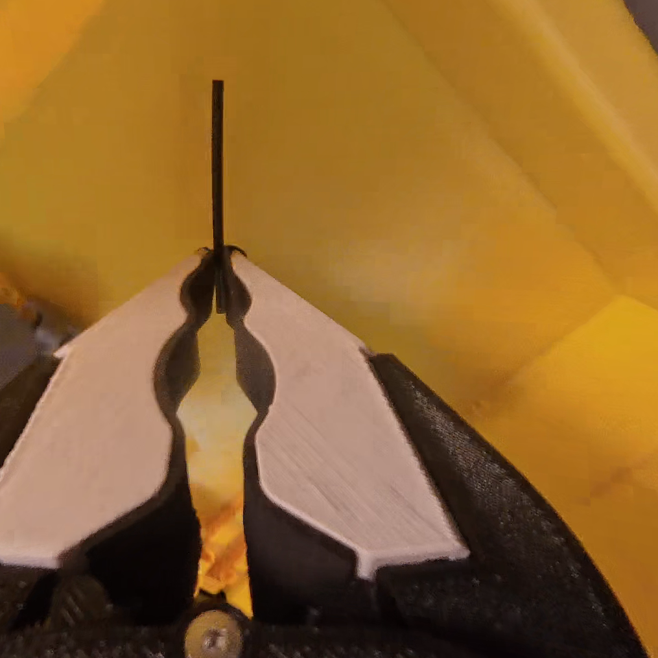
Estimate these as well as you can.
(1) How far back from the lens is point 73,301? (in centimetres) Format: JSON
Solution: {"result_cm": 15.9}
(2) How far back from the lens is point 570,198? (in centimetres) Format: JSON
Solution: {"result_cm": 16.6}
(3) How far back from the lens is point 24,343? (in centimetres) Format: JSON
Solution: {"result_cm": 13.9}
(4) How far back from the lens is point 211,196? (in centimetres) Format: JSON
Solution: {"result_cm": 14.1}
(5) How far back from the lens is point 275,220? (in centimetres) Format: JSON
Solution: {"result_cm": 16.4}
(6) How far back from the lens is point 10,125? (in centimetres) Format: JSON
Solution: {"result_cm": 13.1}
